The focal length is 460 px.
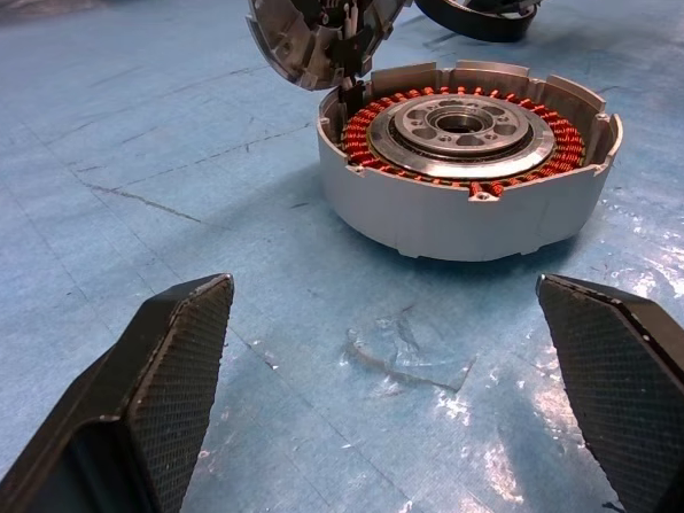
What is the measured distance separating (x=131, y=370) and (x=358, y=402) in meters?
0.059

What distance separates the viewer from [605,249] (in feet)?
0.469

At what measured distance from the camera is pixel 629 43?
27.5 centimetres

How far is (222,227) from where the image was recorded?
0.162 metres

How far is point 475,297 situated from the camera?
0.131m

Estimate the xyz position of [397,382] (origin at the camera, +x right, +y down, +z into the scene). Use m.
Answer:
(0.014, 0.031, 0.112)

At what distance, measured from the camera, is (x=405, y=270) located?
14.1 cm

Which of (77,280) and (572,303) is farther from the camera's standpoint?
(77,280)

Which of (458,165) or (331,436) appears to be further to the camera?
(458,165)

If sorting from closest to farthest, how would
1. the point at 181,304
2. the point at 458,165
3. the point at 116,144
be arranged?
the point at 181,304 → the point at 458,165 → the point at 116,144

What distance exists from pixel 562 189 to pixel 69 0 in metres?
0.507

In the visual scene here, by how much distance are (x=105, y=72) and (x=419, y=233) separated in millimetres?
261

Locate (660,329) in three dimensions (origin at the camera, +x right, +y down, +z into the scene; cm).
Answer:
(4.9, 1.1, 6.9)

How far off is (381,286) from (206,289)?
0.062m

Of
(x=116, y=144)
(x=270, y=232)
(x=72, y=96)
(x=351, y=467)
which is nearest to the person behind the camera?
(x=351, y=467)

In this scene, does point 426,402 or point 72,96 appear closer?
point 426,402

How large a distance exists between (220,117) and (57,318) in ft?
0.431

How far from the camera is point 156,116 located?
0.768 ft

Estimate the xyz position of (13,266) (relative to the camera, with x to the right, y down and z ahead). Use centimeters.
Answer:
(-11.2, 0.4, 15.4)

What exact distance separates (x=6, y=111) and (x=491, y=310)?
0.904 ft

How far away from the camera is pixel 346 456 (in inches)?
3.92

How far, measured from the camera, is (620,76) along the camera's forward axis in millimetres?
238

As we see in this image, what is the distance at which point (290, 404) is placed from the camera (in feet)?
0.360
